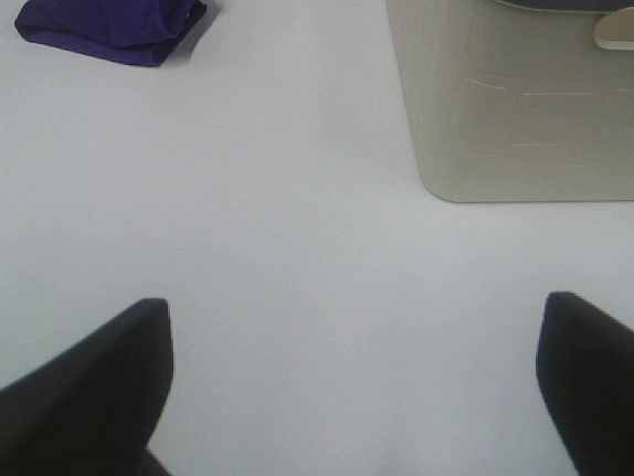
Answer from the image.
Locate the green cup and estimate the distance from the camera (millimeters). I'd need a view that shows the green cup, and this one doesn't.
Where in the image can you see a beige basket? column 541, row 91
